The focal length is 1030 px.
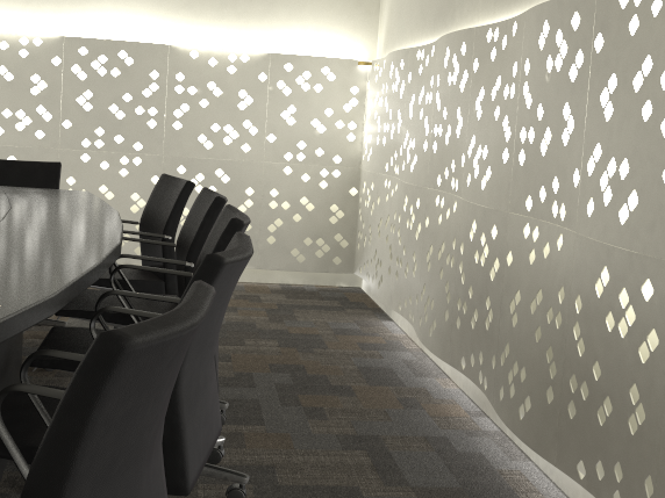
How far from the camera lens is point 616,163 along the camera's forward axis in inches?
98.4

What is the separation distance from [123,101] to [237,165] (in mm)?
759

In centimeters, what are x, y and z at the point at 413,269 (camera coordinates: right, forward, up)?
(37, 474, -10)

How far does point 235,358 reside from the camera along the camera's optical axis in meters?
4.36

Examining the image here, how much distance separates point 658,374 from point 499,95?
4.99ft

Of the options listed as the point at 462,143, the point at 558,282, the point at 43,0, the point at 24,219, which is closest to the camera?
the point at 558,282

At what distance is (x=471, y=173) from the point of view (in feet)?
12.4

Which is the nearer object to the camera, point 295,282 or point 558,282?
point 558,282

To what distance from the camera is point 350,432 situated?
340 centimetres

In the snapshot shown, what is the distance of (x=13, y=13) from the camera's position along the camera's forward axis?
19.8 feet

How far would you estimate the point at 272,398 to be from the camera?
3.76 metres

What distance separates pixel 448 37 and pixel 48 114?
291 cm

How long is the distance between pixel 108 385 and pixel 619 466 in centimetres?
179

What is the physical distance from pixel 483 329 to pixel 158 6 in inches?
136

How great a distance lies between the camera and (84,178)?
19.9 feet

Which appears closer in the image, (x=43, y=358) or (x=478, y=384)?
(x=43, y=358)

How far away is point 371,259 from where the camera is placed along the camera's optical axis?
19.0 feet

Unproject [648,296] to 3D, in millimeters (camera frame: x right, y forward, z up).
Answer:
(761, 2473, -115)

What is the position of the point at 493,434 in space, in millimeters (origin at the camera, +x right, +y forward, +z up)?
(543, 3483, -627)

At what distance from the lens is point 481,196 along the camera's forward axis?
360 cm

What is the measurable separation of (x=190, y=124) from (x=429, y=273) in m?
2.28

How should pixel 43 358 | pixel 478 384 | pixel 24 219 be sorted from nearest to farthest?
1. pixel 43 358
2. pixel 24 219
3. pixel 478 384
